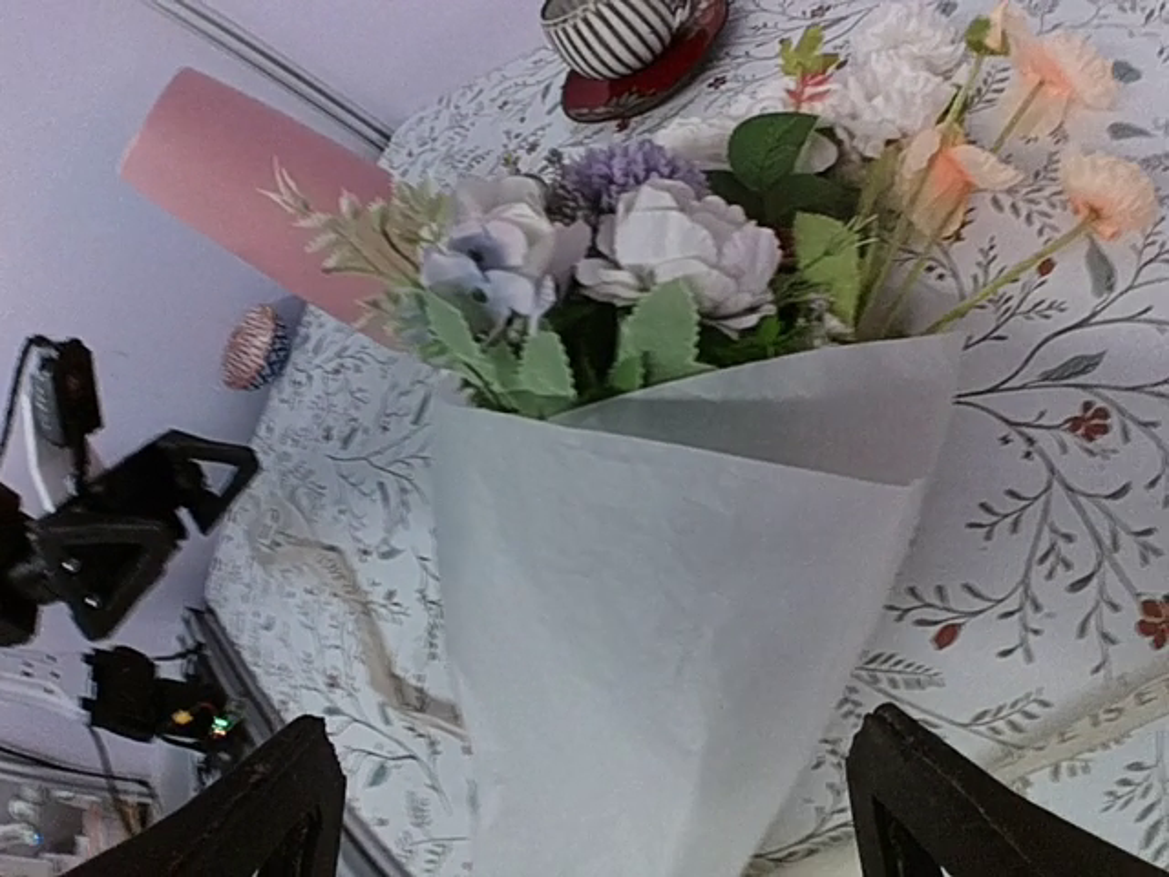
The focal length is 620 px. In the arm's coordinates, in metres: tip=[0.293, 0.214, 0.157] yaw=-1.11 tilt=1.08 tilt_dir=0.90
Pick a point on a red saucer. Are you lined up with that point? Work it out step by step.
Red saucer: pixel (631, 95)
Spot straight below the gripper: (816, 728)
Offset right in the picture: about -0.059 m
Offset up in the picture: about 0.416 m
Picture right, in the arm's axes = (cos(yaw), sin(yaw)) = (cos(-1.11), sin(-1.11)) = (0.445, -0.896)
Picture up, in the arm's axes = (-sin(yaw), cos(yaw)) = (0.896, 0.445)
Move = offset right * picture right + offset up * picture up = -0.059 * (0.445, -0.896) + 0.416 * (0.896, 0.445) = (0.346, 0.238) m
Goal = tip + move = (0.293, 0.214) + (0.346, 0.238) = (0.639, 0.452) m
Distance to move = sqrt(0.346^2 + 0.238^2) = 0.420 m
Lined up (within 0.02 m)? 0.420 >= 0.02, so no
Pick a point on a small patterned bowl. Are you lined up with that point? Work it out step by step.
Small patterned bowl: pixel (607, 37)
Spot straight below the gripper: (816, 728)
Offset right in the picture: about -0.043 m
Offset up in the picture: about 0.422 m
Picture right, in the arm's axes = (cos(yaw), sin(yaw)) = (cos(-1.11), sin(-1.11)) = (0.445, -0.896)
Picture up, in the arm's axes = (-sin(yaw), cos(yaw)) = (0.896, 0.445)
Move = offset right * picture right + offset up * picture up = -0.043 * (0.445, -0.896) + 0.422 * (0.896, 0.445) = (0.359, 0.226) m
Goal = tip + move = (0.293, 0.214) + (0.359, 0.226) = (0.652, 0.440) m
Distance to move = sqrt(0.359^2 + 0.226^2) = 0.424 m
Lined up (within 0.02 m)? 0.424 >= 0.02, so no
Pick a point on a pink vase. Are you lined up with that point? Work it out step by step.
Pink vase: pixel (209, 141)
Spot straight below the gripper: (816, 728)
Offset right in the picture: about -0.226 m
Offset up in the picture: about 0.311 m
Picture right, in the arm's axes = (cos(yaw), sin(yaw)) = (cos(-1.11), sin(-1.11)) = (0.445, -0.896)
Picture up, in the arm's axes = (-sin(yaw), cos(yaw)) = (0.896, 0.445)
Move = offset right * picture right + offset up * picture up = -0.226 * (0.445, -0.896) + 0.311 * (0.896, 0.445) = (0.178, 0.341) m
Goal = tip + move = (0.293, 0.214) + (0.178, 0.341) = (0.471, 0.555) m
Distance to move = sqrt(0.178^2 + 0.341^2) = 0.385 m
Lined up (within 0.02 m)? 0.385 >= 0.02, so no
